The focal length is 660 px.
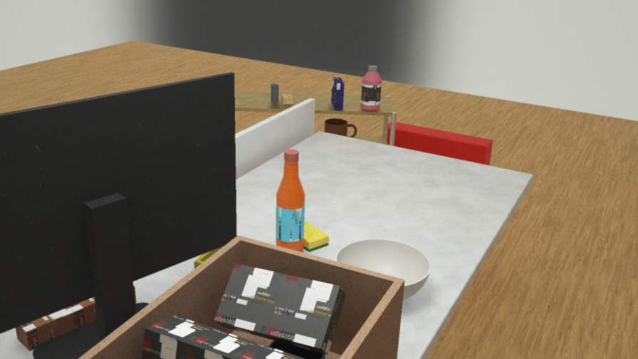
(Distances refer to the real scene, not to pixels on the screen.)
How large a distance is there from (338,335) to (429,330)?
0.188 metres

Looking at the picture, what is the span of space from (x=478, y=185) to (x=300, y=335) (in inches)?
38.79

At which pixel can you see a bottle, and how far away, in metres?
[290,205], 1.356 metres

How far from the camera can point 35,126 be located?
0.891 meters

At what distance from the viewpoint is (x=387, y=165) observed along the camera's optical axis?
75.59 inches

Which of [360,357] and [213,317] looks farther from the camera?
[213,317]

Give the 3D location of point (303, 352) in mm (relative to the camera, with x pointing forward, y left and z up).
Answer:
(1034, 24, -270)

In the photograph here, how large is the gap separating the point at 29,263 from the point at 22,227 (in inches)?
2.28

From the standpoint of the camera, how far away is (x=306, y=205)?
1.651m

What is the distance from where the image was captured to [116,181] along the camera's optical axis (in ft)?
3.300

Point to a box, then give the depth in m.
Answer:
[281,308], 0.992 m

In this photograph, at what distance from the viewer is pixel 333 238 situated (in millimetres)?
1493

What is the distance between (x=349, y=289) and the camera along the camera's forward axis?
1.054m

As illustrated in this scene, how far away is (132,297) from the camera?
1060 mm

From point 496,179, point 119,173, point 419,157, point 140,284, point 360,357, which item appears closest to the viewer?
point 360,357

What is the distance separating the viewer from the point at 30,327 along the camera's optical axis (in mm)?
1088

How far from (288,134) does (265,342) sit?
1015mm

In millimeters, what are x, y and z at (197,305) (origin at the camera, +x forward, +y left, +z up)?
(1030, 189, -197)

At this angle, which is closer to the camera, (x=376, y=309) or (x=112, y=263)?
(x=376, y=309)
